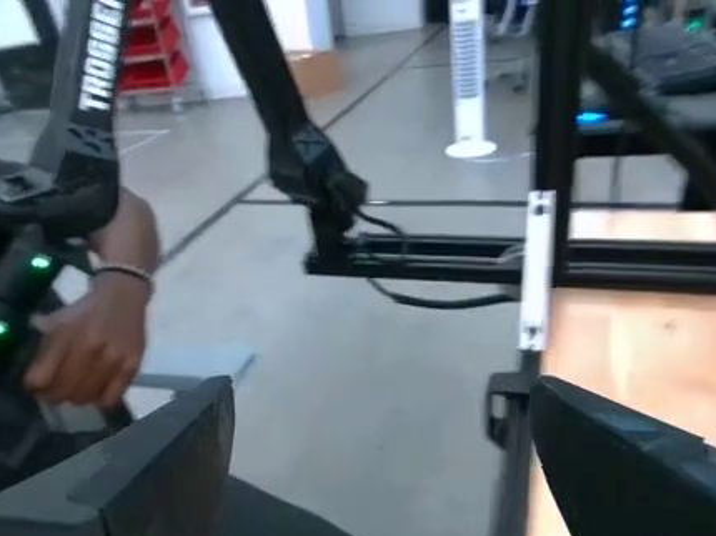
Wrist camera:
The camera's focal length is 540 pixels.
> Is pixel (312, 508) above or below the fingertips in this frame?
Below
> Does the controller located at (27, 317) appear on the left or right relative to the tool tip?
Left
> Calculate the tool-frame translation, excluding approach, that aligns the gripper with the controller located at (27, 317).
Left 22.0 cm, down 8.0 cm
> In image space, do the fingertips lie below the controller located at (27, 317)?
Yes
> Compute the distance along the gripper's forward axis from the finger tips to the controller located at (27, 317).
23.8 cm
